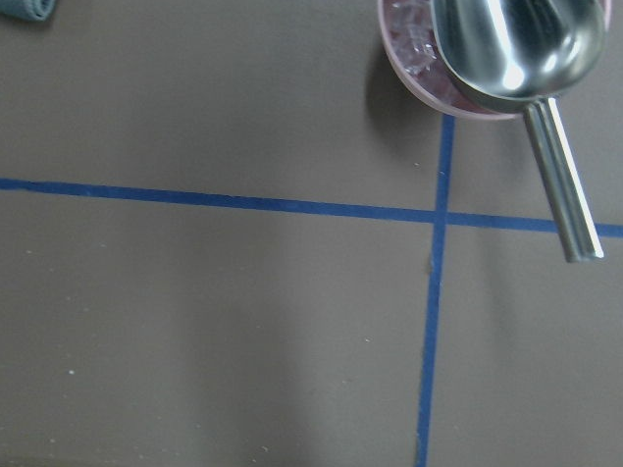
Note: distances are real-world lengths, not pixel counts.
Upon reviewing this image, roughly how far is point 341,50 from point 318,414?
29.8 cm

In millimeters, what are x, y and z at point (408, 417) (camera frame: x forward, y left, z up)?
(373, -80, -151)

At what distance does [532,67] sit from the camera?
0.263 m

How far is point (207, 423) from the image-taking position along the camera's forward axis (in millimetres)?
380

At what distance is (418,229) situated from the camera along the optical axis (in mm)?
368

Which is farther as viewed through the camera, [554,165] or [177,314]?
[177,314]

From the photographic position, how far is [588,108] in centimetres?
36.0

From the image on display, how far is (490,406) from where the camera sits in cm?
37.0

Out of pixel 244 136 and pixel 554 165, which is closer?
pixel 554 165

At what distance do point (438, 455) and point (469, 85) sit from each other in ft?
0.952

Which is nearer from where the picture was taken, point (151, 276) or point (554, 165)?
point (554, 165)

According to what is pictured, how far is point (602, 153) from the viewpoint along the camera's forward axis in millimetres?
361

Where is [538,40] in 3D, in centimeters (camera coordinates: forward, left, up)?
(26.0, -13.0, 11.1)

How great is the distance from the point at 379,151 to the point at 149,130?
0.620 feet

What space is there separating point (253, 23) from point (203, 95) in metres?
0.071

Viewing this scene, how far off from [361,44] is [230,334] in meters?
0.259

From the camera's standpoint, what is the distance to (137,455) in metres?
0.382

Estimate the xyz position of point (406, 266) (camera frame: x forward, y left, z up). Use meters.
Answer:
(0.369, -0.077, -0.027)

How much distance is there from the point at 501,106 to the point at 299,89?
0.161 metres

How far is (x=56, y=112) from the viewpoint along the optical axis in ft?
1.232

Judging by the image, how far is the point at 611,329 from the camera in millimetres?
365
